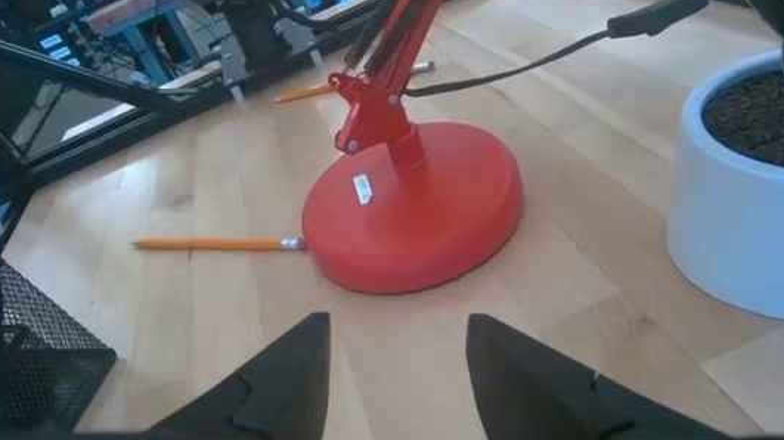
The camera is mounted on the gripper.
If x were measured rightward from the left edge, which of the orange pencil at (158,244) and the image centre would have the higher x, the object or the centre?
the centre
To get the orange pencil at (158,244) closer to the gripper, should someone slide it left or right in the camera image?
right
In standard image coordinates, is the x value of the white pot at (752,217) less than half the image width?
no
